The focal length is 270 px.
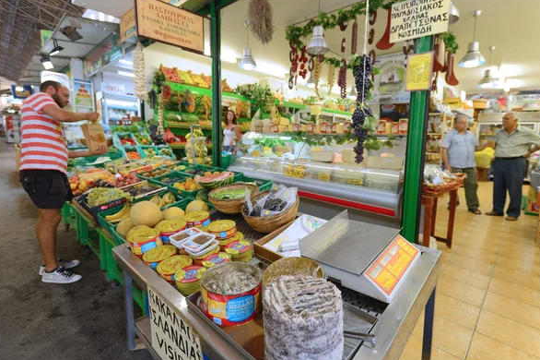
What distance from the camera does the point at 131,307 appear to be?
151 cm

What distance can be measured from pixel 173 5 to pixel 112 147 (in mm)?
3010

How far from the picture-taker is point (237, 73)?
31.3 feet

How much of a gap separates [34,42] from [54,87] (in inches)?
363

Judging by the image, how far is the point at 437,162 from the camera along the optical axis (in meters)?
7.14

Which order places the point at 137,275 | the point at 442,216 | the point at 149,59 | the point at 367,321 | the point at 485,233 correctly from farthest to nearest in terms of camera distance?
1. the point at 149,59
2. the point at 442,216
3. the point at 485,233
4. the point at 137,275
5. the point at 367,321

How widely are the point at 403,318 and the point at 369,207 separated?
1751 millimetres

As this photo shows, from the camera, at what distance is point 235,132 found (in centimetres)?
531

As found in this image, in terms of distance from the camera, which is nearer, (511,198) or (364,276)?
(364,276)

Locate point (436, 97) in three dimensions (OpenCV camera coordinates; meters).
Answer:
(4.37, -2.17, 7.21)

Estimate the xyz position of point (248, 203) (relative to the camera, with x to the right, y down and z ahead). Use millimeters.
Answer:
(-133, 145, 1692)

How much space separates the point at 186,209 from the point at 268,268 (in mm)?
1296

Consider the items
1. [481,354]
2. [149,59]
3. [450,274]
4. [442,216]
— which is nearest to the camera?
[481,354]

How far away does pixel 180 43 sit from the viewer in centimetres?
317

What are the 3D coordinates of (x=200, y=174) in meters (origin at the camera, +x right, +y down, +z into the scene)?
(-0.78, -0.06, 3.08)

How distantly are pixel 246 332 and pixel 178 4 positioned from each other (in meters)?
3.73

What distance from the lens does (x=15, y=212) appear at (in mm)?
5147

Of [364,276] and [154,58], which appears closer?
[364,276]

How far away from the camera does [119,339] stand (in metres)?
2.08

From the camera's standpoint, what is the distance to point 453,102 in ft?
29.3

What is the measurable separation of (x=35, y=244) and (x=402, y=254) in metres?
4.60

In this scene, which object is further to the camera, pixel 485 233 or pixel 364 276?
pixel 485 233

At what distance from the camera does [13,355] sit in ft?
6.24
